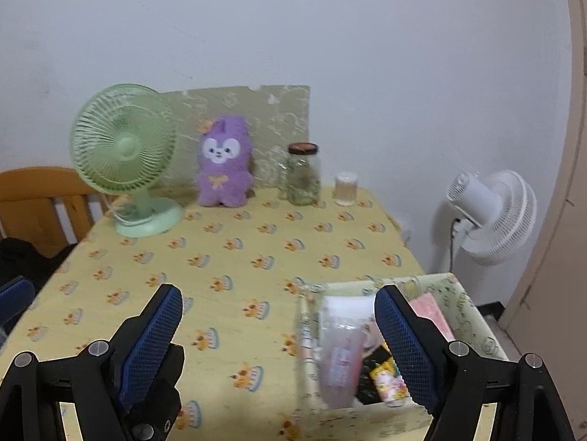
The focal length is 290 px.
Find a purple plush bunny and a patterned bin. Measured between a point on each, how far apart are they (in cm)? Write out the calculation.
Purple plush bunny: pixel (223, 179), depth ≈ 66.6 cm
Patterned bin: pixel (322, 425), depth ≈ 17.1 cm
Gap in the image plane ≈ 28.4 cm
Depth gap = 66.6 - 17.1 = 49.5 cm
Distance = √(gap in the image plane² + depth gap²) = √(28.4² + 49.5²) = 57.1 cm
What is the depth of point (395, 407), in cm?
16.9
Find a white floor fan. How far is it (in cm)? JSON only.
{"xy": [497, 204], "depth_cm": 62.2}
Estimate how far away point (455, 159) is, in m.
0.763
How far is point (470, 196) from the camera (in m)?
0.625
